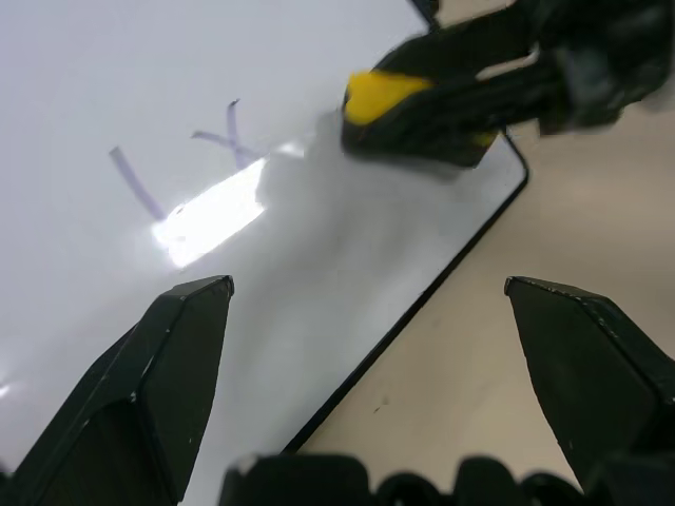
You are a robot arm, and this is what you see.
Identify whichever of the surface at column 524, row 346 and the surface at column 312, row 311 lies farther from the camera. surface at column 312, row 311
Identify whichever of the surface at column 3, row 306 and the surface at column 590, row 310 lies farther from the camera. surface at column 3, row 306
Identify whichever of the surface at column 442, row 268 and the surface at column 212, row 264 lies farther from the camera. surface at column 442, row 268
Depth of the surface at column 328, row 403 from the viewer? Answer in centimeters. Leave out the unit. 17.2
Tell me how far it is between the surface at column 212, row 264 and the surface at column 524, row 346. Answer in centimeters. Leave out the unit. 11.4
